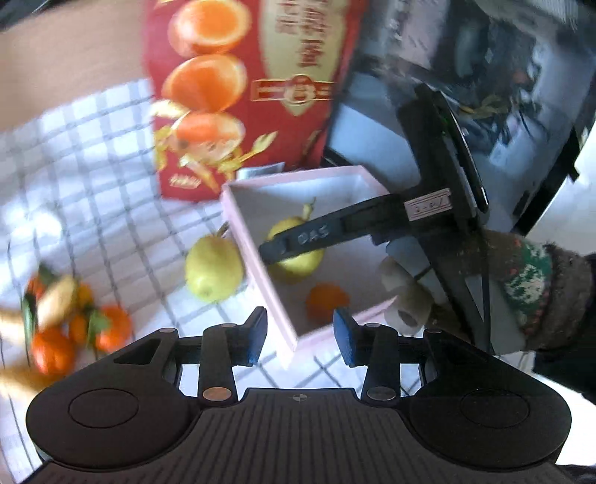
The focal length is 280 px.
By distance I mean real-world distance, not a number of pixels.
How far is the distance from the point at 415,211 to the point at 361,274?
19.1 centimetres

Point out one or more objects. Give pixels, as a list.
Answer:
- knitted sleeve (536, 283)

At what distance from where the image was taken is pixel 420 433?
4.5cm

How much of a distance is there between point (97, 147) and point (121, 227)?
0.119m

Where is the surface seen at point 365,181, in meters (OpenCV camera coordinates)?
(0.096, -0.093, 0.391)

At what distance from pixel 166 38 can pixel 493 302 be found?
0.358 m

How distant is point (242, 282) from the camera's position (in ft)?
0.951

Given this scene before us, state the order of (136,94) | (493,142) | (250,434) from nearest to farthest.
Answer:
(250,434), (136,94), (493,142)

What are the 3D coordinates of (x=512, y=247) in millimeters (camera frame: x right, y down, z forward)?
(123, 1, 127)

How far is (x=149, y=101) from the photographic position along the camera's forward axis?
0.301 meters

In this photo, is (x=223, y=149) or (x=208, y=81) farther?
(x=223, y=149)

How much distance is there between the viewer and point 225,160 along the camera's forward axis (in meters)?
0.328

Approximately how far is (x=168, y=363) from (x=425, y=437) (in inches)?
2.84

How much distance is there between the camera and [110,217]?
0.303 meters

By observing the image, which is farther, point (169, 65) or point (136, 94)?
point (136, 94)

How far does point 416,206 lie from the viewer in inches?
5.50

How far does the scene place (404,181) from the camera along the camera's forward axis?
37.0 cm

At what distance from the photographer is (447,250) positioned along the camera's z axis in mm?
144
